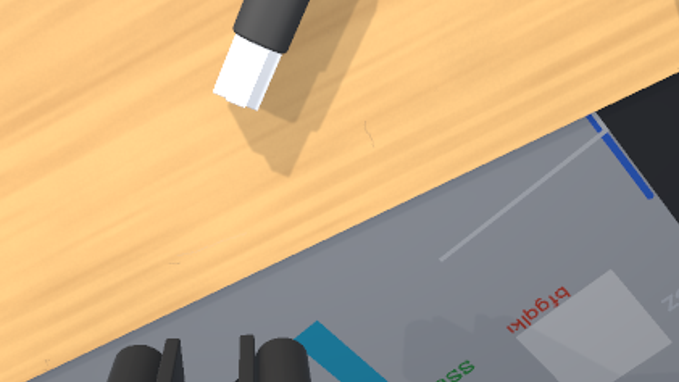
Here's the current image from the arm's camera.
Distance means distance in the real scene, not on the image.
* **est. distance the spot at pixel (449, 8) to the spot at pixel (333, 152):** 1.8 in
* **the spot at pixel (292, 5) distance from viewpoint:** 4.8 in
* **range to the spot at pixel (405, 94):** 5.8 in
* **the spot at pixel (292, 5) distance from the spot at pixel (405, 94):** 1.6 in
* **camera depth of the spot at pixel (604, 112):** 6.3 in
